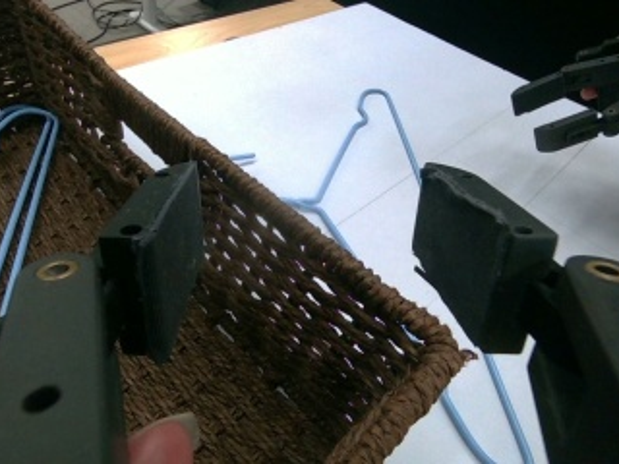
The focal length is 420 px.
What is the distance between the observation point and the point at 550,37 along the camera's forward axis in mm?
878

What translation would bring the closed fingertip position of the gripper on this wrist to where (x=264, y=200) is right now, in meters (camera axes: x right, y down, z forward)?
(-0.017, -0.009, 0.072)

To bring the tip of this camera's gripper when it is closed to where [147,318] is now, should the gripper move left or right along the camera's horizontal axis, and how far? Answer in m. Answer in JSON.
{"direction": "left", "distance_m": 0.029}

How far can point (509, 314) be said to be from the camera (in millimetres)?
87

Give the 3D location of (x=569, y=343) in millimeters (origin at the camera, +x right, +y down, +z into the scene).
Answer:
(43, 18, 72)

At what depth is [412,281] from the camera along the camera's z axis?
1.031ft

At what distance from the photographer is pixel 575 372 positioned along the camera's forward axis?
0.236ft

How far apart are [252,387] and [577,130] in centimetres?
29.8

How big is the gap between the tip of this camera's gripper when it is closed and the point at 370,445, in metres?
0.065

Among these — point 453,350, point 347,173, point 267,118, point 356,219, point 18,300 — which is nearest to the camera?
point 18,300

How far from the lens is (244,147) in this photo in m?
0.385

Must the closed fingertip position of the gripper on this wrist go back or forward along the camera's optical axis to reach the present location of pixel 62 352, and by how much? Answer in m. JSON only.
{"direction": "back", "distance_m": 0.052}

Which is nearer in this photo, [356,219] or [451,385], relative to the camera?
[451,385]

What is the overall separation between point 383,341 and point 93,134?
0.240 m

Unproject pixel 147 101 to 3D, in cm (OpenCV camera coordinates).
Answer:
(-8.7, -7.0, 21.9)

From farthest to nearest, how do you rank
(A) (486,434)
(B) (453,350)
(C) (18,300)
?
(A) (486,434) → (B) (453,350) → (C) (18,300)

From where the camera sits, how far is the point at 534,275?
0.083 meters

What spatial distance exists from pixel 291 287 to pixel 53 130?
0.895 feet

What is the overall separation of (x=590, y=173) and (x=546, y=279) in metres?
0.448

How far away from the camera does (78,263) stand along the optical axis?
74 mm

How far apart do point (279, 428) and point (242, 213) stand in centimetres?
11.8

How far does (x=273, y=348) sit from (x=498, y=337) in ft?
0.499

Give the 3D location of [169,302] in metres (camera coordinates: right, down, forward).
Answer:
(-0.030, 0.015, 0.086)

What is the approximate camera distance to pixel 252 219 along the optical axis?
0.193m

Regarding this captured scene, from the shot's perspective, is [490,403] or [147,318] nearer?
[147,318]

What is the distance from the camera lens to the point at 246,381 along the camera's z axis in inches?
9.32
